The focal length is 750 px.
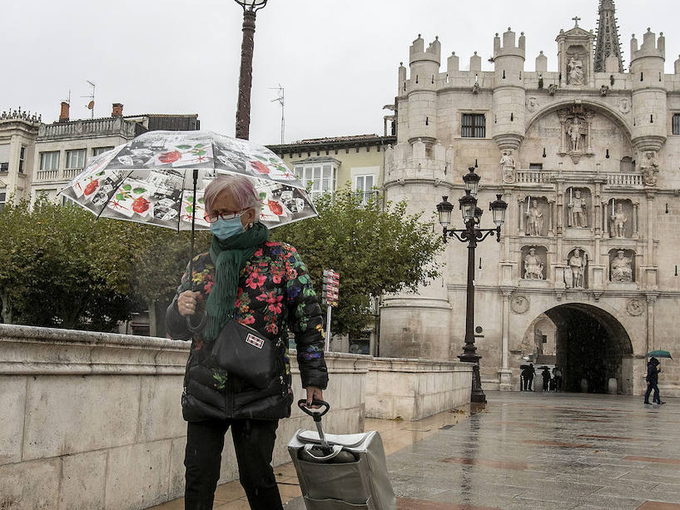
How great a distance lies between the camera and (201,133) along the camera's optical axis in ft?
20.2

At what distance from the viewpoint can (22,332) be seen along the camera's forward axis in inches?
153

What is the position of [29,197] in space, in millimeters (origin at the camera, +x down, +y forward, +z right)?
(-3360, 45702, -18374)

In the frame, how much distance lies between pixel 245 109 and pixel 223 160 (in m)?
2.31

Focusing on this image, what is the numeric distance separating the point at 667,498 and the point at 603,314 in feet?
107

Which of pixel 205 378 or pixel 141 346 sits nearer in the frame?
pixel 205 378

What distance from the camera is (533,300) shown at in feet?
120

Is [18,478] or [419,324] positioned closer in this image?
[18,478]

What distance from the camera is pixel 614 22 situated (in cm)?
6075

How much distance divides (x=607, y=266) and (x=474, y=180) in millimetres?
19846

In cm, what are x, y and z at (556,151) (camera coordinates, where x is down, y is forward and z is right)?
(-531, 3808, 1116)

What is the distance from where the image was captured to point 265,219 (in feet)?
20.5

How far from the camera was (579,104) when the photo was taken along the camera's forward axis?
1495 inches

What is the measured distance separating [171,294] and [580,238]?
20502mm

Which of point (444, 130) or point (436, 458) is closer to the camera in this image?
point (436, 458)

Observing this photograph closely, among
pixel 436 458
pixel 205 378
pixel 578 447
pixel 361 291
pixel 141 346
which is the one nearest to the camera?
pixel 205 378

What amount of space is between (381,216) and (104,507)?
81.1ft

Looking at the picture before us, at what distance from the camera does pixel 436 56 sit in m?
38.9

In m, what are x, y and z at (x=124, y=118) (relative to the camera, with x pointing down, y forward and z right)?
(-8.19, 46.28, -12.94)

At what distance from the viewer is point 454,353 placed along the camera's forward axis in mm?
35543

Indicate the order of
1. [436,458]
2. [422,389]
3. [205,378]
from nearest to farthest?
[205,378]
[436,458]
[422,389]

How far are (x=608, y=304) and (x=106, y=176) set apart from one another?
33870mm

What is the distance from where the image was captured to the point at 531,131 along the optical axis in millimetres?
38272
